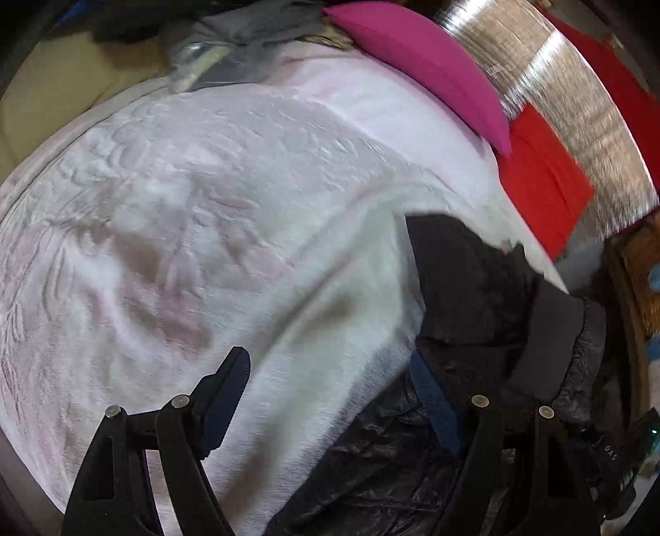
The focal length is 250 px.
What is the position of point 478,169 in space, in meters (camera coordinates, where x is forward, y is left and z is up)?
(0.358, -0.263, 0.202)

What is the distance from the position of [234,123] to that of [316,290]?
0.213 metres

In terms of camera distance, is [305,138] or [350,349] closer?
[350,349]

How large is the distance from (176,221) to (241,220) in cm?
5.1

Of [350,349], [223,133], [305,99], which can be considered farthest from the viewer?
[305,99]

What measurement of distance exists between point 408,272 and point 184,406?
0.674 feet

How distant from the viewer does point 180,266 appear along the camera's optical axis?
147 mm

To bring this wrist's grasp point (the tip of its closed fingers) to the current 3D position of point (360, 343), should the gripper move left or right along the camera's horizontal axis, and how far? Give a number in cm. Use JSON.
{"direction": "right", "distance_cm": 2.3}

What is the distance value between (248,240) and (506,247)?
0.419 meters

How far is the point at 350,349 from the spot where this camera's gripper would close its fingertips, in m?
0.044

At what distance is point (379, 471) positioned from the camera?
12.8 cm

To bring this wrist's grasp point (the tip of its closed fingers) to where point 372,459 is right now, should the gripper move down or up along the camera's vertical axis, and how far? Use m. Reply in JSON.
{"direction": "down", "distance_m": 0.076}

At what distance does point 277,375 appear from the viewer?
136 millimetres

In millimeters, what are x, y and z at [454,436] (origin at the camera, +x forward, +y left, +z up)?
(63, -40, -48)

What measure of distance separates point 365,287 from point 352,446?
11.6cm

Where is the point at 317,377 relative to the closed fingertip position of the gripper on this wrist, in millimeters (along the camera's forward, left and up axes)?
(19, 7, -24)

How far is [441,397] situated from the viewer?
0.247 ft

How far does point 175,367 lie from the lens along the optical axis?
121 mm

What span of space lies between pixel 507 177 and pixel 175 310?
2.394ft

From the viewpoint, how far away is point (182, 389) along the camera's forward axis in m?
0.116

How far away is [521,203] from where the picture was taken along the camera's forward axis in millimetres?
505

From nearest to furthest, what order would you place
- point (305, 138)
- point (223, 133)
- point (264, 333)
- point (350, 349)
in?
point (264, 333) → point (350, 349) → point (223, 133) → point (305, 138)

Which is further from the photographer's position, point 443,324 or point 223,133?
point 223,133

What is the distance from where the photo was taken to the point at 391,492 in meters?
0.127

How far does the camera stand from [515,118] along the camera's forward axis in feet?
1.616

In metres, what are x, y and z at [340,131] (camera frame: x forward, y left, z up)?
(0.301, -0.016, 0.207)

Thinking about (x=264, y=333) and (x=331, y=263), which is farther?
(x=331, y=263)
